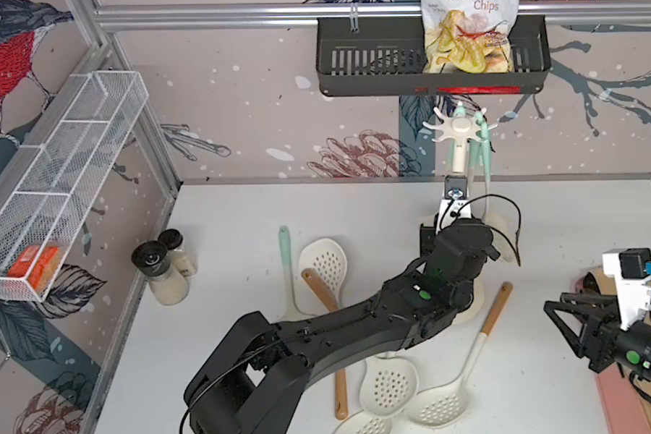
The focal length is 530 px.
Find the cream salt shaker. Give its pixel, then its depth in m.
(184, 264), 1.032 m
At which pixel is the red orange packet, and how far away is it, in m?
(38, 265), 0.668 m
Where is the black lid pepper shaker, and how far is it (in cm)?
(150, 257), 95.7 cm
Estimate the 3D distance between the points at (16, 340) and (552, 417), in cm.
84.9
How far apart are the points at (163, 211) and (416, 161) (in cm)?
60.6
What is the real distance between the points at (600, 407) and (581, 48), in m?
0.686
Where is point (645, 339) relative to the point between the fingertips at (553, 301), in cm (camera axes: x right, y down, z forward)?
7.5, 2.8, -10.2
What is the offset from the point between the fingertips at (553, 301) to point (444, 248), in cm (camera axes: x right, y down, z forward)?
-15.2, -7.5, -6.5
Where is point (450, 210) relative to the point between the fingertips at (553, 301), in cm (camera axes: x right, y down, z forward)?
-13.6, -12.2, 1.7
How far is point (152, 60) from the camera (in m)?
1.045
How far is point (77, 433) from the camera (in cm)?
91.0
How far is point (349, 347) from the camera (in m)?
0.549
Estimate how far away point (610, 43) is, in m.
1.048
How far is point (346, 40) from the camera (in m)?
0.940
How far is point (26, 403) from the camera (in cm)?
80.5
